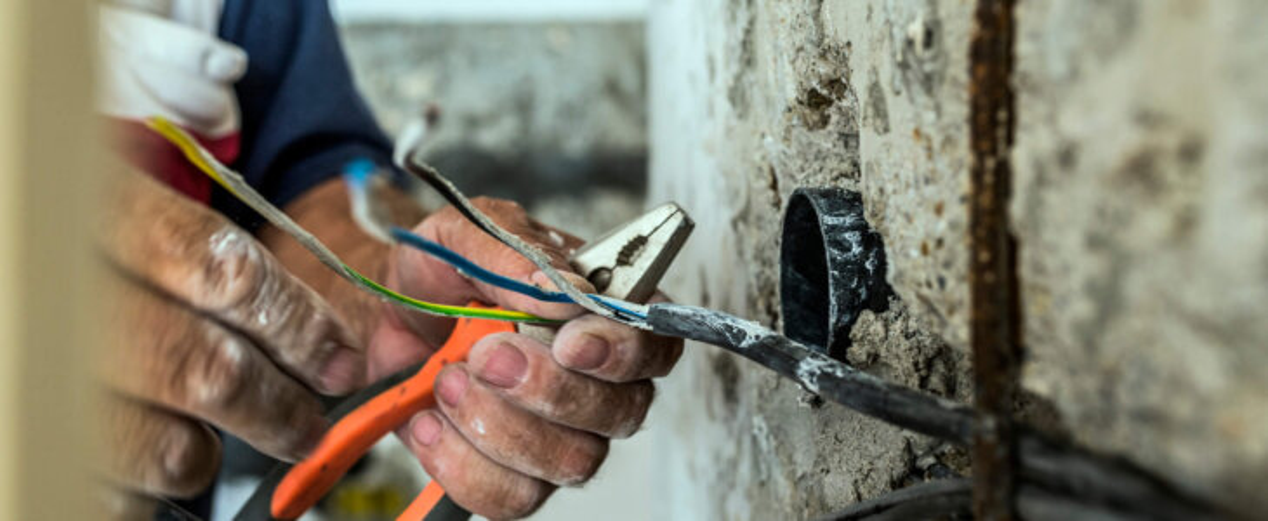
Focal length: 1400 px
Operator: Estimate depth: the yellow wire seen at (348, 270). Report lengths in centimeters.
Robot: 49.5
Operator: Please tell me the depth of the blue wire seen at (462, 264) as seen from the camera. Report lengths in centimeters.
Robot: 50.6
